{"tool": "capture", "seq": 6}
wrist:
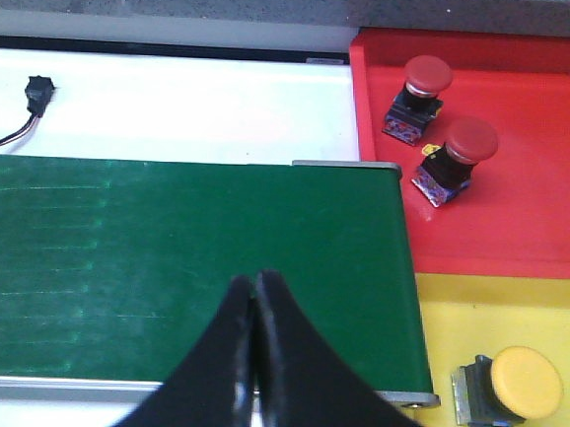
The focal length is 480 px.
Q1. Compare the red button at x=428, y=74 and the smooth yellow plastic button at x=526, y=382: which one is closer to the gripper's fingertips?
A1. The smooth yellow plastic button

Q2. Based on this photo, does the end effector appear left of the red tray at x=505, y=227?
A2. Yes

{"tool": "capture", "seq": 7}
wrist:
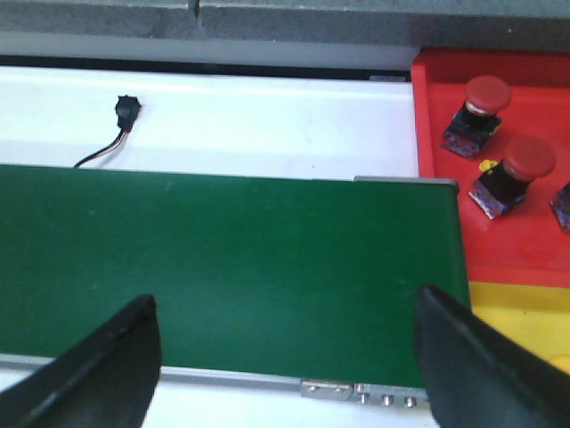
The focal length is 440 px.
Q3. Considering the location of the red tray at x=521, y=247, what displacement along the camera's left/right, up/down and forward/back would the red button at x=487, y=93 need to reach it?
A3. Right: 3.4 cm, then down: 12.9 cm, then forward: 1.2 cm

